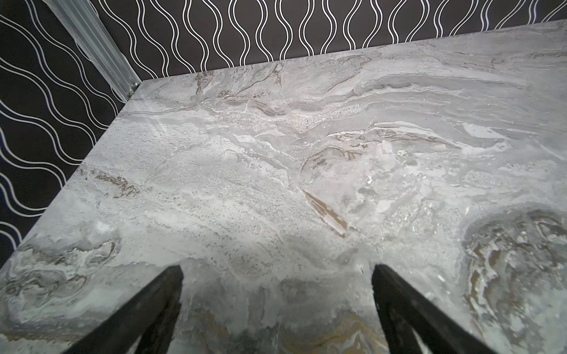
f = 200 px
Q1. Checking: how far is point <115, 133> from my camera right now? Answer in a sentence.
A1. Point <115, 133> appears at a camera distance of 282 mm.

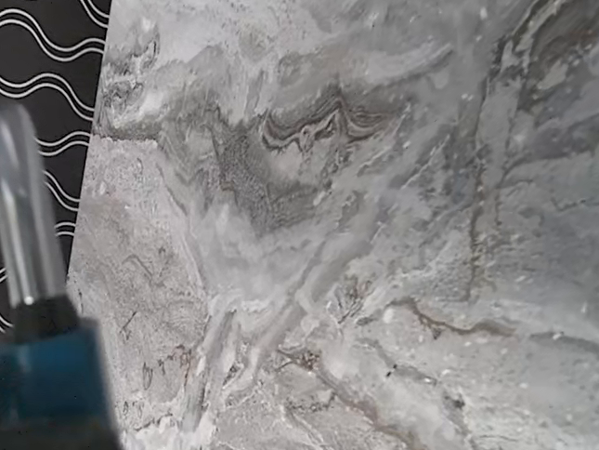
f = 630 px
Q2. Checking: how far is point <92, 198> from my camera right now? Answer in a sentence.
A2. Point <92, 198> appears at a camera distance of 493 mm.

